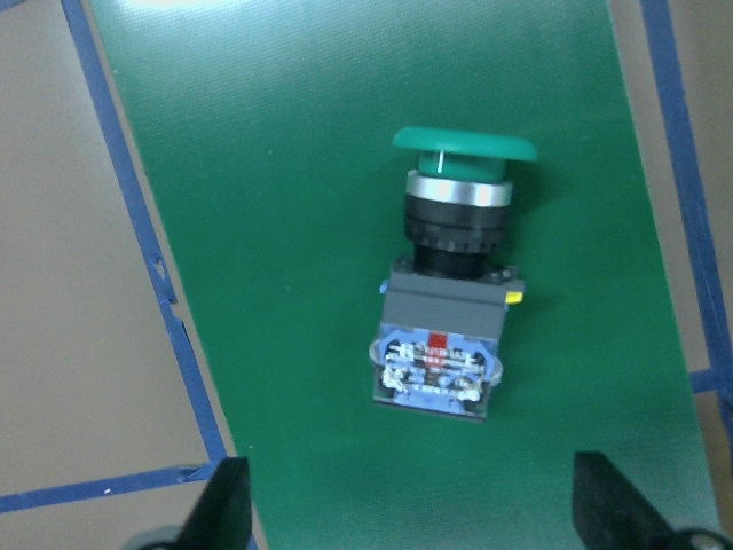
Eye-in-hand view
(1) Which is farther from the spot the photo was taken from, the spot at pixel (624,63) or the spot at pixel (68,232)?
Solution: The spot at pixel (68,232)
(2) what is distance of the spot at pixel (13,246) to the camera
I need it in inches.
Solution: Around 10.5 inches
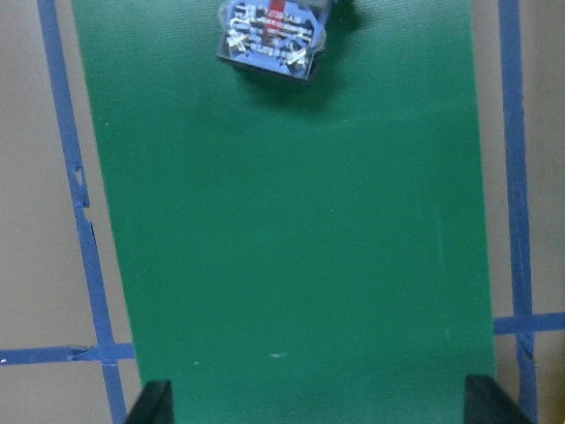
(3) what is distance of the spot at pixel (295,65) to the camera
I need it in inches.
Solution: Around 7.0 inches
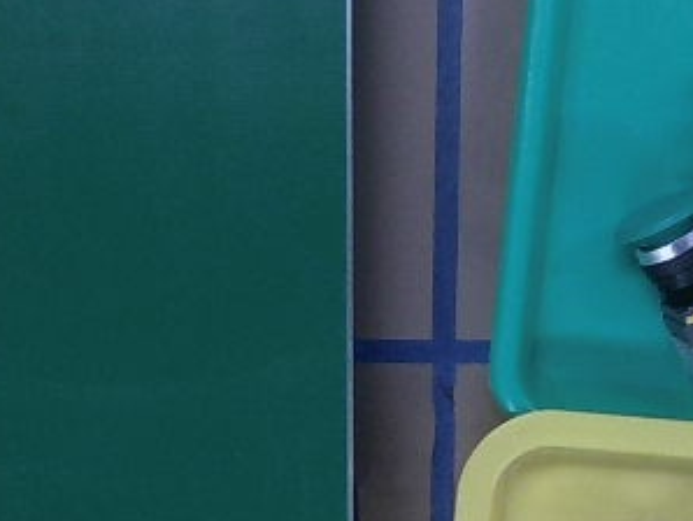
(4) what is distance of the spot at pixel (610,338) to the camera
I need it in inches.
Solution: Around 17.2 inches
